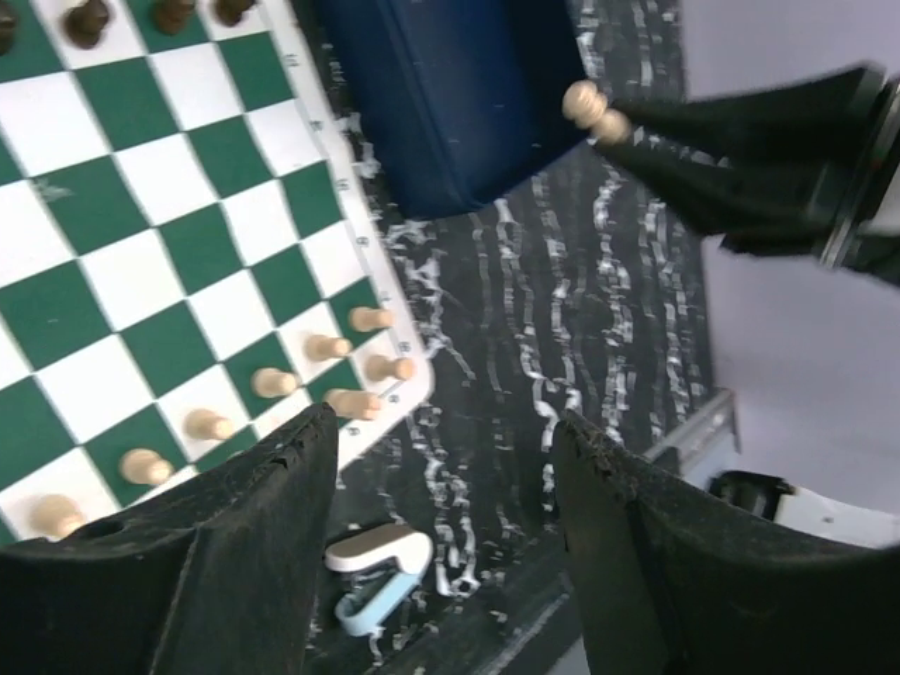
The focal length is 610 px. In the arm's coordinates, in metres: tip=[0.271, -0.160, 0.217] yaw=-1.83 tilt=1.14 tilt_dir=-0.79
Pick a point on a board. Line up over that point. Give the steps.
Board: at (125, 239)
Going straight down, the gripper lands at: (130, 385)
Error right in the picture ≈ -0.003 m
Error up in the picture ≈ 0.067 m
Picture right, in the arm's axes = (cos(yaw), sin(yaw)) = (cos(-1.83), sin(-1.83)) = (-0.256, -0.967)
Picture up, in the arm's axes = (-sin(yaw), cos(yaw)) = (0.967, -0.256)
Move = error right · picture right + error up · picture up = -0.003 · (-0.256, -0.967) + 0.067 · (0.967, -0.256) = (0.066, -0.014) m
Goal = tip + move = (0.271, -0.160) + (0.066, -0.014) = (0.337, -0.174) m
Length of the move = √(0.066² + (-0.014)²) = 0.067 m
Lined up before the move (within 0.02 m)? 0.067 ≥ 0.02, so no
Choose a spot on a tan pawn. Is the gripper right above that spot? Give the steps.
Tan pawn: at (145, 467)
Going straight down, the gripper lands at: (130, 385)
Error right in the picture ≈ 0.002 m
Error up in the picture ≈ -0.037 m
Picture right, in the arm's axes = (cos(yaw), sin(yaw)) = (cos(-1.83), sin(-1.83)) = (-0.256, -0.967)
Picture up, in the arm's axes = (-sin(yaw), cos(yaw)) = (0.967, -0.256)
Move = error right · picture right + error up · picture up = 0.002 · (-0.256, -0.967) + (-0.037) · (0.967, -0.256) = (-0.036, 0.008) m
Goal = tip + move = (0.271, -0.160) + (-0.036, 0.008) = (0.235, -0.152) m
Length of the move = √((-0.036)² + 0.008²) = 0.037 m
Lined up (within 0.02 m)? 0.037 ≥ 0.02, so no
